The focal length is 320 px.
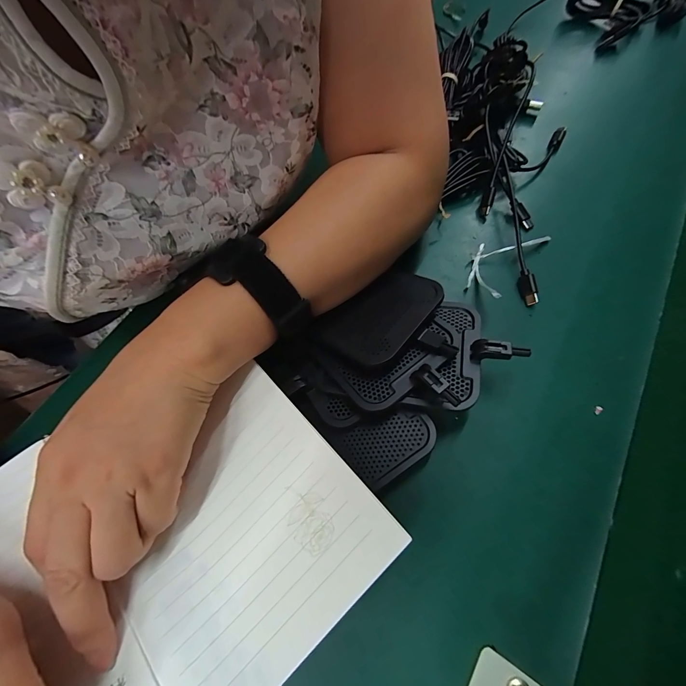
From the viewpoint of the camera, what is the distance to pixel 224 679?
0.152m

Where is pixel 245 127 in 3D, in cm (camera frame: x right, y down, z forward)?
(-5.6, -12.4, 18.6)

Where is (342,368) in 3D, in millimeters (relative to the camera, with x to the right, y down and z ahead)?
(0, 17, 208)

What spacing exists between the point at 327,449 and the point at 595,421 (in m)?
0.167

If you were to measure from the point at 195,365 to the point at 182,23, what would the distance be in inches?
6.08

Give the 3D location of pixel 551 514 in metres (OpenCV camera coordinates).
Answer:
(0.117, 0.096, 0.182)

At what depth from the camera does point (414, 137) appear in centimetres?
19.3

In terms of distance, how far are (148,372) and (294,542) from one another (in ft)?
0.384

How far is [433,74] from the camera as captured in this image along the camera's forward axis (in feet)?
0.630

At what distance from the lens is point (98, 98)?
0.136 m

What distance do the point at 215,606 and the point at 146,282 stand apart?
18.5 centimetres

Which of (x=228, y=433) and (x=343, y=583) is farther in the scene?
(x=228, y=433)

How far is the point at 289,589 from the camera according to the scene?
0.165 metres

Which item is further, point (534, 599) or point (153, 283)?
point (153, 283)

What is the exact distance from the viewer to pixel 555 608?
165 mm

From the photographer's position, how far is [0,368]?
0.472 m

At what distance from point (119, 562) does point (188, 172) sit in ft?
0.669

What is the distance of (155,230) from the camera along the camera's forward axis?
0.190m

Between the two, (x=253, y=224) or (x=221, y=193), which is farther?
(x=253, y=224)

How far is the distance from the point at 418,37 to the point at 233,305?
0.590ft

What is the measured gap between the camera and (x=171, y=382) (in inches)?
6.56

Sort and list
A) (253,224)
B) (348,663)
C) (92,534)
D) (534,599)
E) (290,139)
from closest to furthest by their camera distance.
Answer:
(92,534) < (534,599) < (290,139) < (253,224) < (348,663)

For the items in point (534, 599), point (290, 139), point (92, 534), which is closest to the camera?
point (92, 534)
